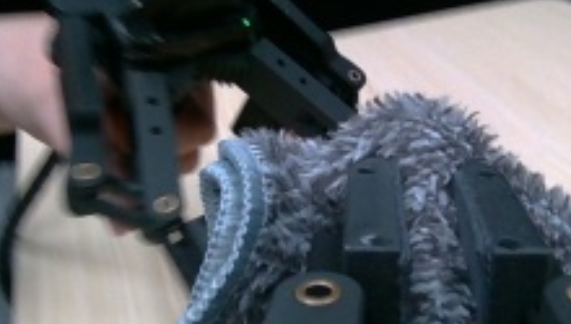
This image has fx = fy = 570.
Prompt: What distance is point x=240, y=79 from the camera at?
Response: 209 mm

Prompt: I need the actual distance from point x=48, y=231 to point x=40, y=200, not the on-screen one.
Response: 35 mm

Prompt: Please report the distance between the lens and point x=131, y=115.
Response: 184 mm

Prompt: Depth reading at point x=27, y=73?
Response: 266 mm

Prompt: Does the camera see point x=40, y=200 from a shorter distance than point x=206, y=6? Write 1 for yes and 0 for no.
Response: 0

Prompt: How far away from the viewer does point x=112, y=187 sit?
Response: 170 mm

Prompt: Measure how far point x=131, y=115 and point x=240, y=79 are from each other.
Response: 43 mm

